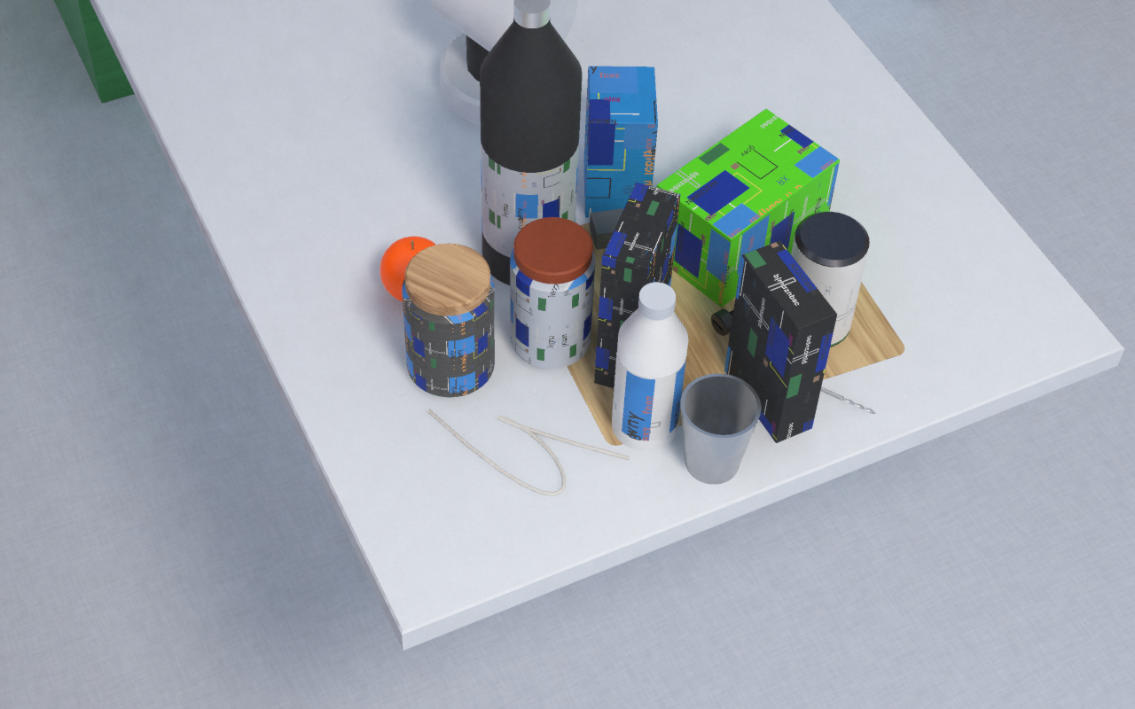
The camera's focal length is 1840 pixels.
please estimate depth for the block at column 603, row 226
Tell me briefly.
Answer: That's 1.76 metres.
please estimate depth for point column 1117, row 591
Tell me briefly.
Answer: That's 2.38 metres.
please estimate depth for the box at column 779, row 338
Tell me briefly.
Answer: That's 1.54 metres.
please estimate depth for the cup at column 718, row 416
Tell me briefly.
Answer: That's 1.60 metres.
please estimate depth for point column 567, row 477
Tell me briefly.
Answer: That's 1.60 metres.
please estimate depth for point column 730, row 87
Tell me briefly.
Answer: That's 1.92 metres.
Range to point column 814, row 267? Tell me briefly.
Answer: About 1.61 metres from the camera.
